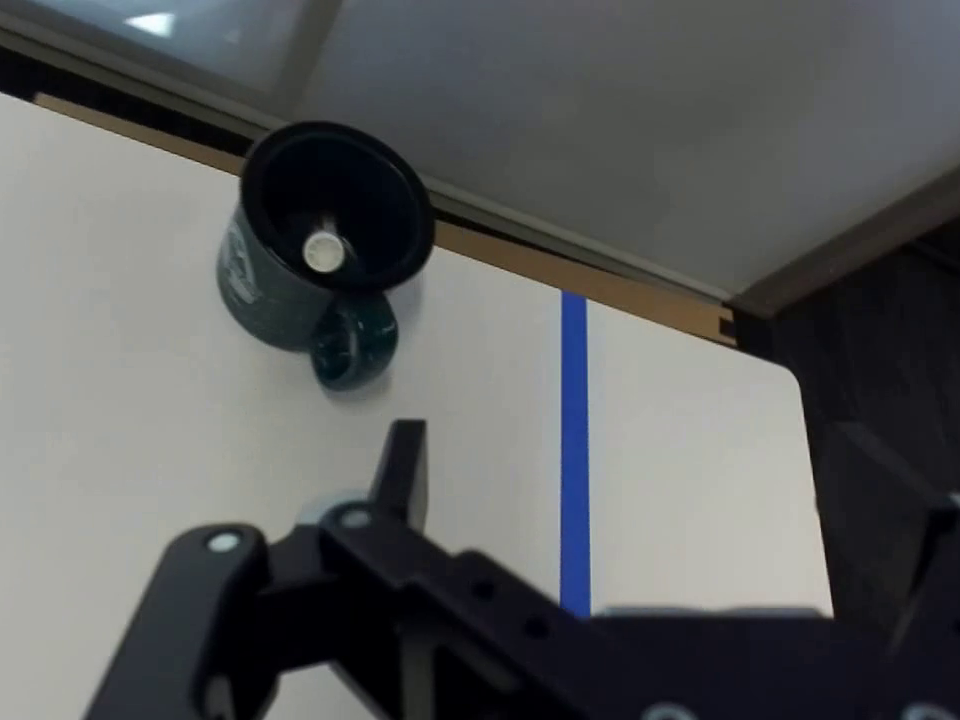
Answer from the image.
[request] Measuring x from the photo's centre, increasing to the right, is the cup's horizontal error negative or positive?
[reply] Negative
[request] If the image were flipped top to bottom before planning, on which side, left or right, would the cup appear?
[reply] Left
